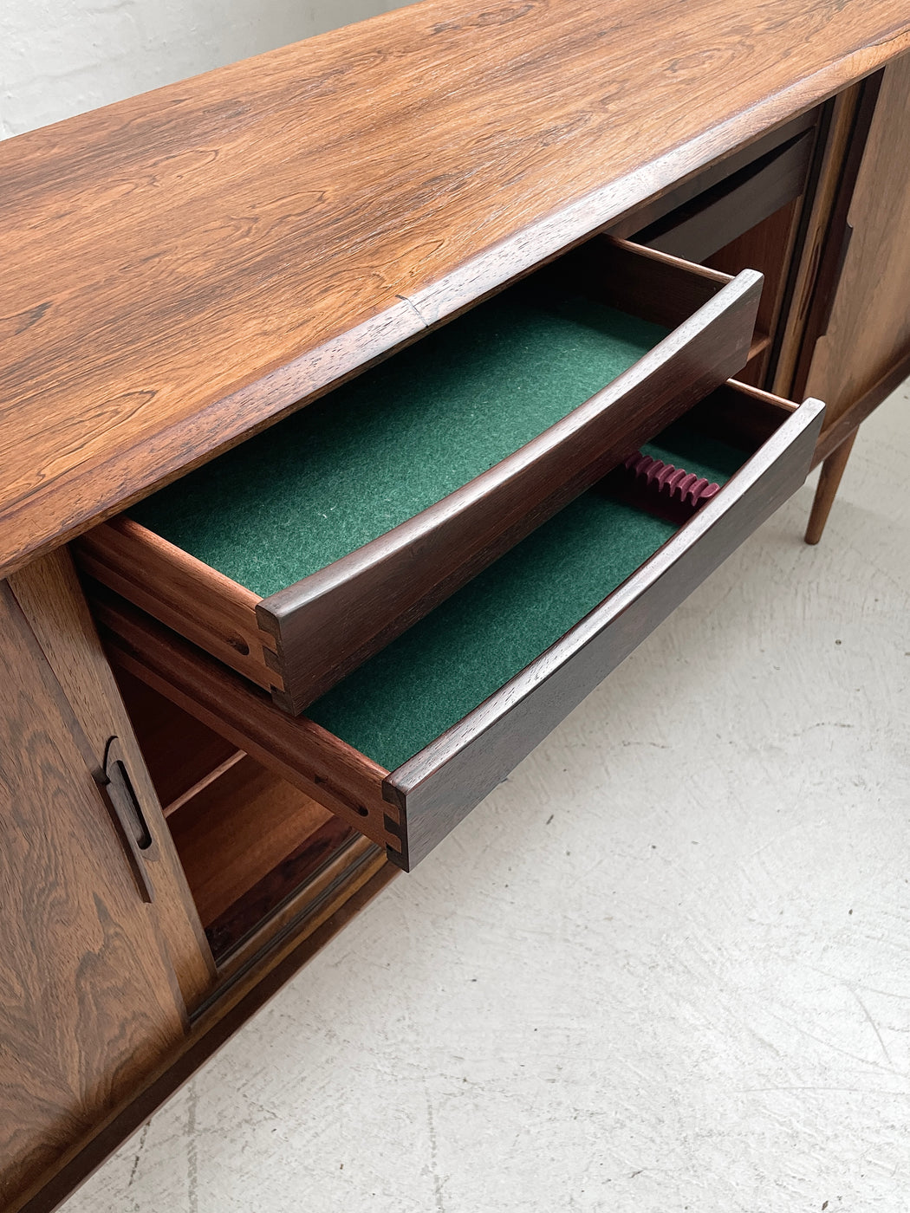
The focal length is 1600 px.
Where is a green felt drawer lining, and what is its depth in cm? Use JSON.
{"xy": [394, 436], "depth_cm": 142.2}
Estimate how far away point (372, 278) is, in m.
1.336
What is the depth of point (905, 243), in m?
2.030
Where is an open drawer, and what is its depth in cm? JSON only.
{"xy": [495, 638], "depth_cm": 139.3}
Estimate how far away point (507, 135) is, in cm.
155.7
